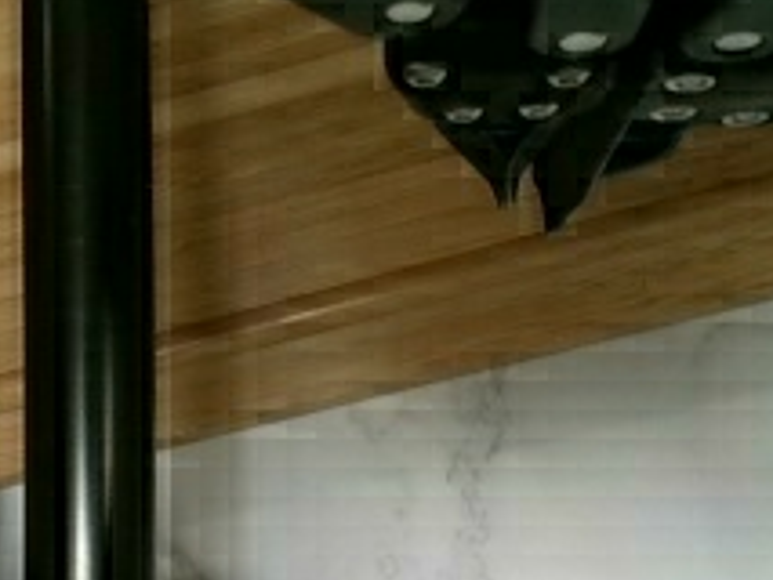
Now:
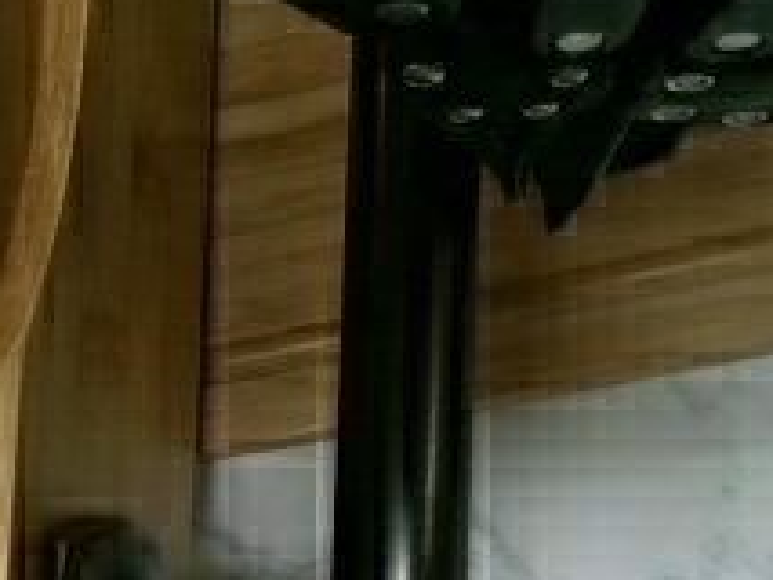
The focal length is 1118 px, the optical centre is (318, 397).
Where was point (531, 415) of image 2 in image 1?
[220, 449]
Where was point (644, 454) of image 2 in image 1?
[324, 482]
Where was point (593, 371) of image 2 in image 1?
[272, 406]
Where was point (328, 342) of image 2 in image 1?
[20, 390]
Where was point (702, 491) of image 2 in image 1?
[377, 514]
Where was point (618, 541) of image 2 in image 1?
[303, 565]
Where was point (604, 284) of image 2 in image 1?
[275, 324]
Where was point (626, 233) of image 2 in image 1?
[292, 275]
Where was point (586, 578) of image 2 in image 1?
out of view
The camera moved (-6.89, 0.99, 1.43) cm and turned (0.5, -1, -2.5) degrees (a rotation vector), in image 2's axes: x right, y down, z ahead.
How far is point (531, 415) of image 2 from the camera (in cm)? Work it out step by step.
Same point in image 1: (220, 449)
Lens distortion: small
With the camera's turn undone = (220, 449) rotated by (-0.5, 1, 2.5) degrees = (237, 455)
Shift in x = 237 - 531 = -294 px
Pixels from centre = 237 - 318 = -81 px
Depth = (focal length × move right - pixels from centre × move ahead) / shift = (1118 × (-6.89) - (-81) × 1.43) / (-294) = (-7703.02 - (-115.83)) / (-294) = -7587.19 / (-294) = 25.8 cm
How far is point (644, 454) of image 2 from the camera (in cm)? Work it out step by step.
Same point in image 1: (324, 482)
Lens distortion: small
With the camera's turn undone = (324, 482) rotated by (-0.5, 1, 2.5) degrees = (340, 492)
Shift in x = 340 - 644 = -304 px
Pixels from centre = 340 - 318 = 22 px
Depth = (focal length × move right - pixels from centre × move ahead) / shift = (1118 × (-6.89) - 22 × 1.43) / (-304) = (-7703.02 - 31.46) / (-304) = -7734.48 / (-304) = 25.4 cm
